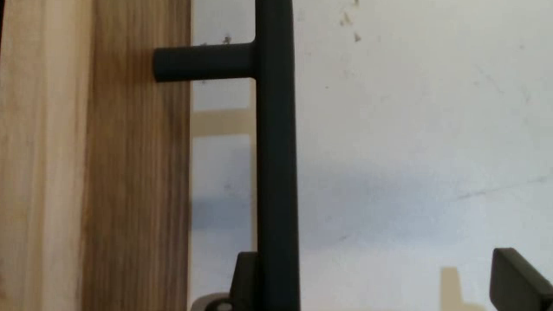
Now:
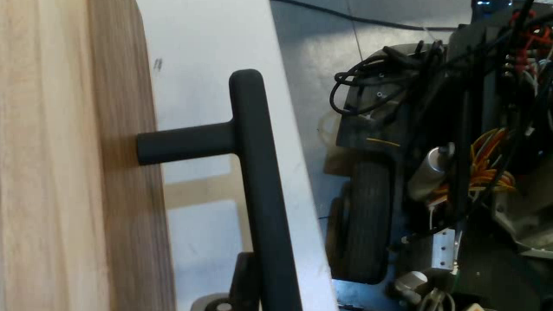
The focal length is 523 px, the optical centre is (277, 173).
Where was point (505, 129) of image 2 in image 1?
out of view
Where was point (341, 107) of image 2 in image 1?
out of view
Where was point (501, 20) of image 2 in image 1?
out of view
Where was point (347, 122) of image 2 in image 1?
out of view
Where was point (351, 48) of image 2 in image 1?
out of view
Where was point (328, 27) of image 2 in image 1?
out of view
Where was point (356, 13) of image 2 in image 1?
out of view
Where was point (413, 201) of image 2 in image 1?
out of view
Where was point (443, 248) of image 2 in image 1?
out of view
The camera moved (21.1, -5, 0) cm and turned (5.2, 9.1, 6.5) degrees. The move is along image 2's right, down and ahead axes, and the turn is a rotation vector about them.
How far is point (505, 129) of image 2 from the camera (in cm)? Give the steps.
In image 1: out of view, so can't triangulate
Depth ≈ 52.4 cm
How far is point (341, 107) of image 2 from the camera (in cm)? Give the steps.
In image 1: out of view, so can't triangulate
Depth ≈ 87.4 cm
